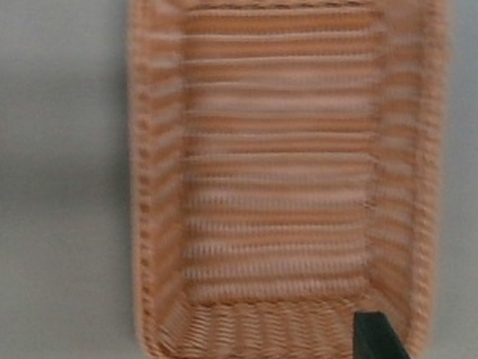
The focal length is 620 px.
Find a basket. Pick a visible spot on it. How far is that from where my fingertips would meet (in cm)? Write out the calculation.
Where the fingertips would meet: pixel (173, 324), depth: about 16.4 cm
Basket: pixel (285, 78), depth: about 53.3 cm
Ahead = object depth - fingertip depth = 53.3 - 16.4 = 36.9 cm
Right of the fingertips: about 7.3 cm
Down from the fingertips: about -7.9 cm
Distance = sqrt(ahead^2 + right^2 + down^2) = sqrt(36.9^2 + 7.3^2 + (-7.9)^2) = 38.4 cm
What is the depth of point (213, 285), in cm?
56.9
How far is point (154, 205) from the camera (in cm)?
51.5
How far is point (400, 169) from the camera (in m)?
0.518
